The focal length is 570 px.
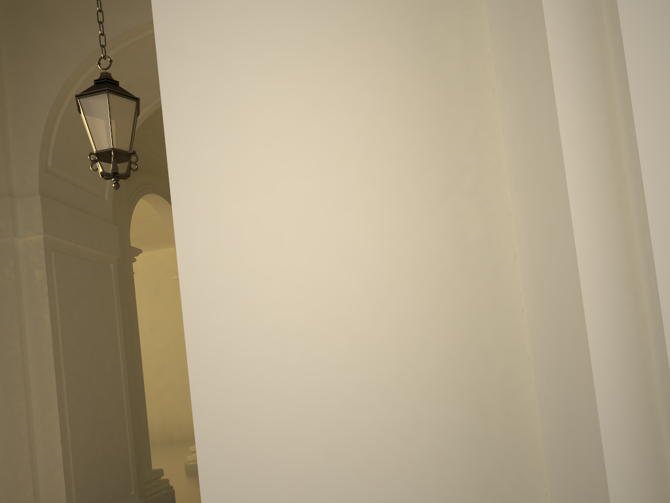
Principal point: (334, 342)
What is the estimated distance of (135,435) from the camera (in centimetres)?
833

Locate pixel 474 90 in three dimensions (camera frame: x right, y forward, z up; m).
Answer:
(0.22, 0.89, 0.39)

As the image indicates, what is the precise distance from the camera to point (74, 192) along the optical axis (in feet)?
22.2

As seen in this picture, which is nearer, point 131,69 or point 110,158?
point 110,158

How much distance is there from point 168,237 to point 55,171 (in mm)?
12343

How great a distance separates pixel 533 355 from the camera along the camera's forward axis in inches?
32.6

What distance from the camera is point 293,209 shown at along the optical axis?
0.94 m

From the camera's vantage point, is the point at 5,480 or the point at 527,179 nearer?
the point at 527,179

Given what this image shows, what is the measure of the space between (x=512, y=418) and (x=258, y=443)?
15.9 inches

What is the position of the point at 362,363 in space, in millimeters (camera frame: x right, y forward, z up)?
(44, 911, -33)

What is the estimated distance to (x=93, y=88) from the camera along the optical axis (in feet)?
13.6

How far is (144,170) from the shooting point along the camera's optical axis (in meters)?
10.9

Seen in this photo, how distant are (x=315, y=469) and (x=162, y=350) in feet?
65.2

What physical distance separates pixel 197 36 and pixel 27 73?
21.5ft

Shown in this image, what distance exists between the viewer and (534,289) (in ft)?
2.46

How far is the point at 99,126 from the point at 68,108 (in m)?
2.77

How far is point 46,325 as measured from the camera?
609 cm

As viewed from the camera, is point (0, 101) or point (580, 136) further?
point (0, 101)

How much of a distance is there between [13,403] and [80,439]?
2.57 feet

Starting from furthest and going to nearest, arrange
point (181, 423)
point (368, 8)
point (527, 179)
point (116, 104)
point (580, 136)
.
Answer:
point (181, 423)
point (116, 104)
point (368, 8)
point (527, 179)
point (580, 136)

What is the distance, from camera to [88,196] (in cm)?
703

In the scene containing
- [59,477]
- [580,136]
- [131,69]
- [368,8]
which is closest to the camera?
[580,136]

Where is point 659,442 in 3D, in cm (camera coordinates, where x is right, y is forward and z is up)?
(28, 50, -9)
